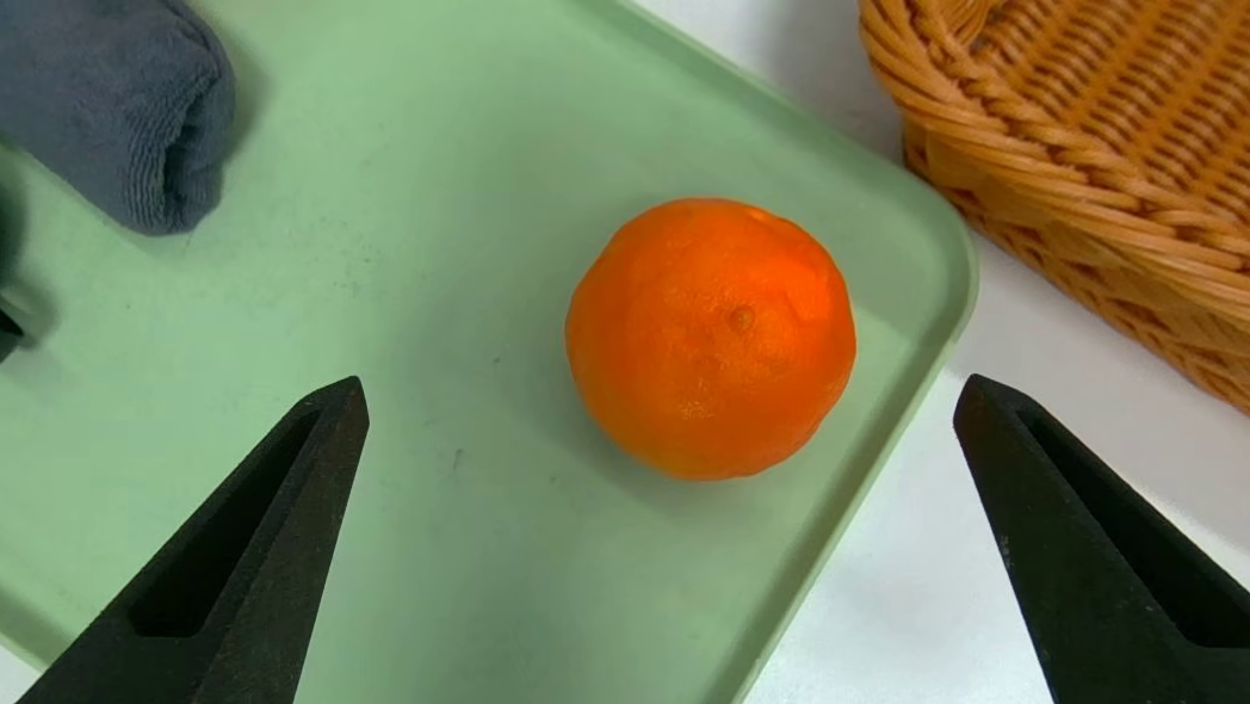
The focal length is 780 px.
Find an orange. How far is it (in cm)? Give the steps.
Position in the image: (711, 339)
Edges: (627, 452), (795, 224)
Size in the image = sqrt((795 - 627)^2 + (452 - 224)^2) = 283 px
Physical size ≈ 6.7 cm
Depth = focal length * physical size / size in the image = 780 * 6.7 / 283 = 18.5 cm
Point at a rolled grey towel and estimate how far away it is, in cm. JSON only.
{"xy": [72, 96], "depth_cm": 19.8}
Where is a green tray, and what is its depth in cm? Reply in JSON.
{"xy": [444, 619], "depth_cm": 23.1}
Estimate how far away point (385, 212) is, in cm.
24.9
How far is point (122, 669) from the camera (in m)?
0.069
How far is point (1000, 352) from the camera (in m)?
0.250
